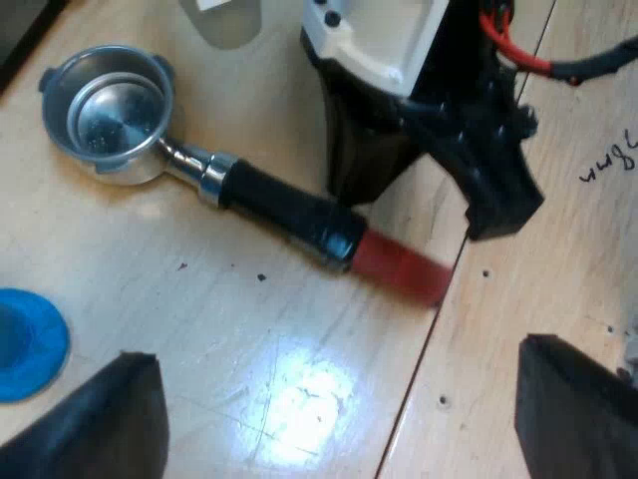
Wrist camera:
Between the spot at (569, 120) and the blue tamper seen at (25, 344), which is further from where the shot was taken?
the spot at (569, 120)

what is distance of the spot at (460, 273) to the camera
around 31.3 centimetres

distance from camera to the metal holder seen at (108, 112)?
around 29.8 centimetres

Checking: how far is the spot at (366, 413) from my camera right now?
around 28.5 centimetres

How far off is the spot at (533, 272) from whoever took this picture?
around 31.9 centimetres

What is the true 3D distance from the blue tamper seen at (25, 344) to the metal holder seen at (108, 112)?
around 11.7 centimetres

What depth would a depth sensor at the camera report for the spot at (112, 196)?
around 30.4 centimetres

